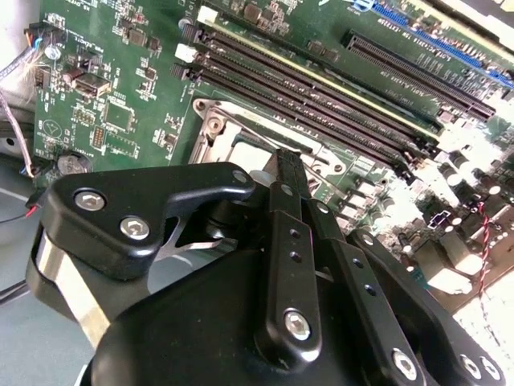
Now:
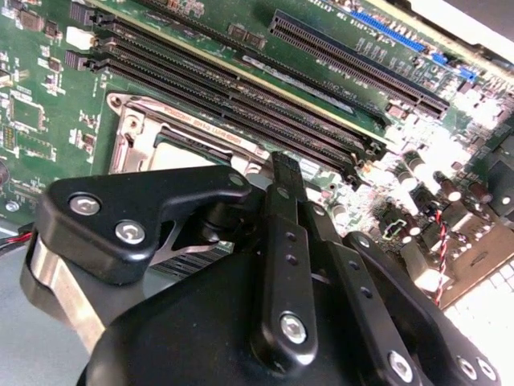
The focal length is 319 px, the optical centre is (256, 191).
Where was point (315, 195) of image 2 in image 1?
[369, 189]
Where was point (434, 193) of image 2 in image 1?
[474, 187]
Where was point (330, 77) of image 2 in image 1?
[391, 86]
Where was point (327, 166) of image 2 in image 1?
[382, 163]
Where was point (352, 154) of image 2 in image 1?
[406, 153]
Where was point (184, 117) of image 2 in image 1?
[259, 120]
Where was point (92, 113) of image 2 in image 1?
[177, 116]
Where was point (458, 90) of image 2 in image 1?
[502, 98]
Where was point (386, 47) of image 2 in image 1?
[442, 62]
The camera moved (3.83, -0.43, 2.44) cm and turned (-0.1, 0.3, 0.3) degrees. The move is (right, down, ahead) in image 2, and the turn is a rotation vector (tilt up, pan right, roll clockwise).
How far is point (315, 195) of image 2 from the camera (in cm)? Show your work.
In image 1: (369, 189)
Lens distortion: small
Corrected for the turn = (369, 189) rotated by (0.1, -0.3, -0.3) degrees = (367, 188)
Disparity in x = 367 - 315 = 52 px
Pixels from centre = 367 - 256 = 111 px
Depth = (focal length × move right - pixels from centre × move ahead) / disparity = (319 × 3.83 - 111 × 2.44) / 52 = (1221.77 - 270.84) / 52 = 950.93 / 52 = 18.3 cm
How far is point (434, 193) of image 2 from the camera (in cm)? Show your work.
In image 1: (474, 187)
Lens distortion: small
Corrected for the turn = (474, 187) rotated by (0.1, -0.3, -0.3) degrees = (472, 185)
Disparity in x = 472 - 434 = 38 px
Pixels from centre = 472 - 256 = 216 px
Depth = (focal length × move right - pixels from centre × move ahead) / disparity = (319 × 3.83 - 216 × 2.44) / 38 = (1221.77 - 527.04) / 38 = 694.73 / 38 = 18.3 cm
